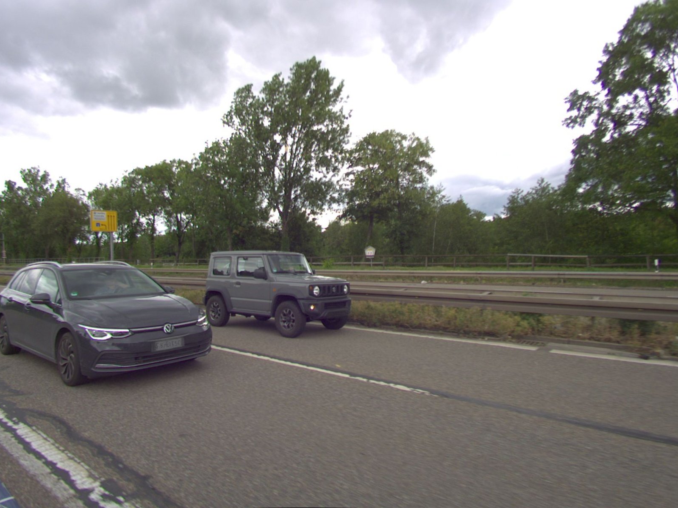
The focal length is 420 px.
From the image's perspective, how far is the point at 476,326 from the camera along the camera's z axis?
829 centimetres

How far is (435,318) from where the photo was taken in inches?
355

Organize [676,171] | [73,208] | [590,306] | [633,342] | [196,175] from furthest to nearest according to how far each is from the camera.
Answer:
[73,208] > [196,175] > [676,171] > [590,306] > [633,342]

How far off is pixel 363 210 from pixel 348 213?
1288mm

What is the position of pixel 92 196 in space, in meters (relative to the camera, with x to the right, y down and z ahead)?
(-41.22, -9.31, 67.59)

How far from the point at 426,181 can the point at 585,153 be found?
1091 cm

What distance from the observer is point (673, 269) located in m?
23.9

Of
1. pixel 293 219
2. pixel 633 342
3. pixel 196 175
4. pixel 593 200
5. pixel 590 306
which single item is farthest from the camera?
pixel 293 219

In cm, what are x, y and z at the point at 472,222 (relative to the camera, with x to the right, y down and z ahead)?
(1133, -264, 3717)

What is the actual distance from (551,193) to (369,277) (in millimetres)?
15787

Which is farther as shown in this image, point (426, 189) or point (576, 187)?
point (426, 189)

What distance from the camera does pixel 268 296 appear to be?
9153 mm

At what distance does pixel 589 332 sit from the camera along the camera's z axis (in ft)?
25.3

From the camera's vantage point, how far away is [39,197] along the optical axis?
66.5 meters

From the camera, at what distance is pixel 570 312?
25.9 feet

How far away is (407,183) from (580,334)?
28.2 metres

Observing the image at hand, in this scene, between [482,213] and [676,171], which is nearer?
[676,171]

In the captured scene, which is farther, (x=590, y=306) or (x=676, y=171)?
(x=676, y=171)

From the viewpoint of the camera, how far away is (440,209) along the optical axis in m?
37.8

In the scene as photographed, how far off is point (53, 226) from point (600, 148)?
67006mm

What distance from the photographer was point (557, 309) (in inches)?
311

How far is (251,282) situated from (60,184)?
76020 millimetres

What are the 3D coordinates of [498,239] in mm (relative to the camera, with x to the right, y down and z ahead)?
(12496, -1080, 34433)
